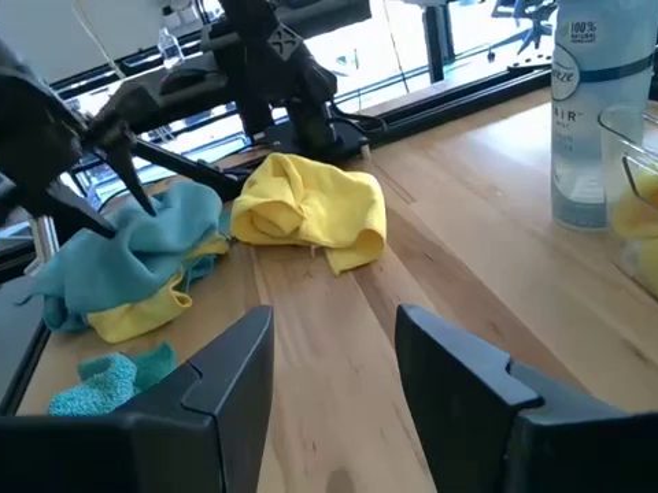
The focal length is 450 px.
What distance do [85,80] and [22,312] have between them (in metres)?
2.711

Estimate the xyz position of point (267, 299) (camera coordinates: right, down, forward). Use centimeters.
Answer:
(-5.7, 4.9, 41.1)

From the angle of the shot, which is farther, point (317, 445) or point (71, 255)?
point (71, 255)

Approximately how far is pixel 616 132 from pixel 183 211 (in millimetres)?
361

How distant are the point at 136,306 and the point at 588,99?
1.314 ft

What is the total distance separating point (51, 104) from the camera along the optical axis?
0.319 m

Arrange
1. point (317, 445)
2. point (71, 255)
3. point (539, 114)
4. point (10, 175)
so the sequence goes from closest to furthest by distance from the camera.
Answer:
point (317, 445) < point (10, 175) < point (71, 255) < point (539, 114)

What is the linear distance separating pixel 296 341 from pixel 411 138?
1.267 ft

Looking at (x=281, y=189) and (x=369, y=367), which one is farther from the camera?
(x=281, y=189)

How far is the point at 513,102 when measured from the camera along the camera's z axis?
64.9cm

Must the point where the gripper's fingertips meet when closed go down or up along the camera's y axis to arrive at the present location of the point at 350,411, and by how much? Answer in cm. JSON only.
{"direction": "down", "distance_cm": 8.8}

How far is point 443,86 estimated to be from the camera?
728mm

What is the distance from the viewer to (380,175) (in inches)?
22.08

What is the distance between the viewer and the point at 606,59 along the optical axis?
0.300 metres

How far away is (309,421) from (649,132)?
45.8 cm

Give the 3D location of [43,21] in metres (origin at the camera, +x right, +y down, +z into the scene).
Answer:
(-1.684, -1.328, 2.486)

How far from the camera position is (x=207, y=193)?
45.6 cm

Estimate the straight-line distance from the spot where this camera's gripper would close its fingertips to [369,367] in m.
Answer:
0.218

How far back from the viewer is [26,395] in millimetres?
376

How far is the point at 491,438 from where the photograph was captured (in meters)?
0.066

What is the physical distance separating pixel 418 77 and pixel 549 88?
276.4 centimetres

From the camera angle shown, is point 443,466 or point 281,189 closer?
point 443,466

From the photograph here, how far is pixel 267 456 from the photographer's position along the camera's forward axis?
0.904 feet

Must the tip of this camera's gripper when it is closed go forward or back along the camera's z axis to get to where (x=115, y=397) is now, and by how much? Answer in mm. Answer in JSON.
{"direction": "forward", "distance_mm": 152}

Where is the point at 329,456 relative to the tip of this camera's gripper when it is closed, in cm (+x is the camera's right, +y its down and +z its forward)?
(-0.3, 10.8, 15.7)

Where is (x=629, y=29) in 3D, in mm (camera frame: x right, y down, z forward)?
(187, -136, 288)

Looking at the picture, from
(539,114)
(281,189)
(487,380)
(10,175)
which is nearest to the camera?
(487,380)
